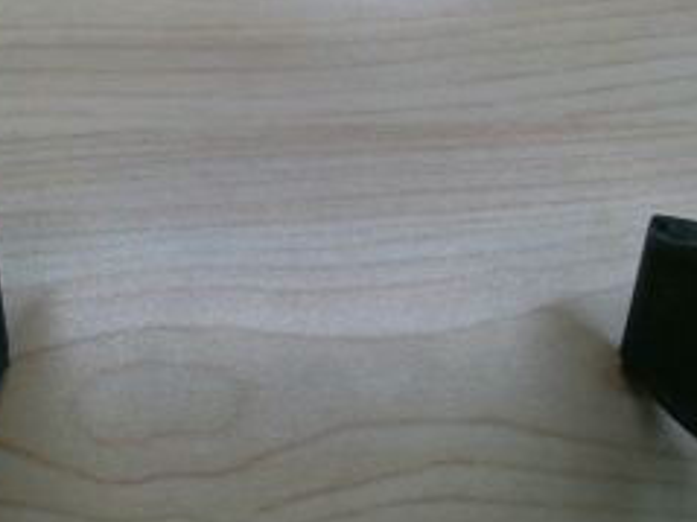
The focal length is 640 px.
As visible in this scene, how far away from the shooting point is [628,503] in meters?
0.12

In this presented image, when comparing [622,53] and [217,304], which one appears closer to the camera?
[217,304]

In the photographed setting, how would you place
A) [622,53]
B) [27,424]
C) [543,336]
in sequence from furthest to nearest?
[622,53], [543,336], [27,424]

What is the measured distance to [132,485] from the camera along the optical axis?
11.2 cm

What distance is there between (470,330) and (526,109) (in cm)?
5.7

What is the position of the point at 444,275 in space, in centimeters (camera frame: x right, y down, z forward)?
(1.9, 0.3, 13.5)

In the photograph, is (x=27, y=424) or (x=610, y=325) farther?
(x=610, y=325)

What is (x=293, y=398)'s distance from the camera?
122 millimetres

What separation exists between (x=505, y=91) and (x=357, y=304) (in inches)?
2.59

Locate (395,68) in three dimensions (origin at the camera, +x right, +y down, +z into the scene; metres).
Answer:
(0.011, -0.047, 0.155)

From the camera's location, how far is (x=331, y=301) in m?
0.13

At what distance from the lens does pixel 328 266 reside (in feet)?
0.43

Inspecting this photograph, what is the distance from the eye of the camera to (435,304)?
0.436 feet

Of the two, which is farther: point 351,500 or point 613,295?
point 613,295

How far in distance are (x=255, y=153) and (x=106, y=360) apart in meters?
0.06

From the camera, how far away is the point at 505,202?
14.4 centimetres

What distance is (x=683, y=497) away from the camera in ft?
0.41

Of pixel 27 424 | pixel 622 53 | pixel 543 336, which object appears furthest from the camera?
pixel 622 53

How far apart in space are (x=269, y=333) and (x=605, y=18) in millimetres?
119

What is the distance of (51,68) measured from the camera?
0.14 metres

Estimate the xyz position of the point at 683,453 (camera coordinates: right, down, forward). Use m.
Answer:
(0.060, 0.035, 0.129)

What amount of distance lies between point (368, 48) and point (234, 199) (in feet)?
0.17

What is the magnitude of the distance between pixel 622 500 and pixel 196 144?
0.11m
